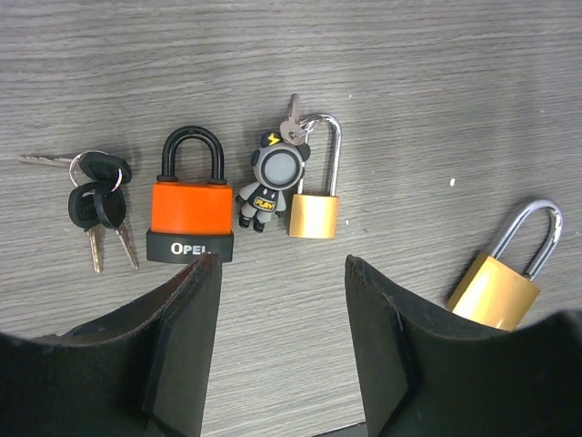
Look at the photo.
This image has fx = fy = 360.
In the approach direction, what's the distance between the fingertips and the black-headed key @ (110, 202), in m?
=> roughly 0.042m
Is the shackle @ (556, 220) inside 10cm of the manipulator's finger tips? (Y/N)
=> N
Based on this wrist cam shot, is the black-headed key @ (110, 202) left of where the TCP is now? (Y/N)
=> Y
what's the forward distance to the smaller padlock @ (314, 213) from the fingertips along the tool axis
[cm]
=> roughly 5.7cm
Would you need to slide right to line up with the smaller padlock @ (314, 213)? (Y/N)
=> Y
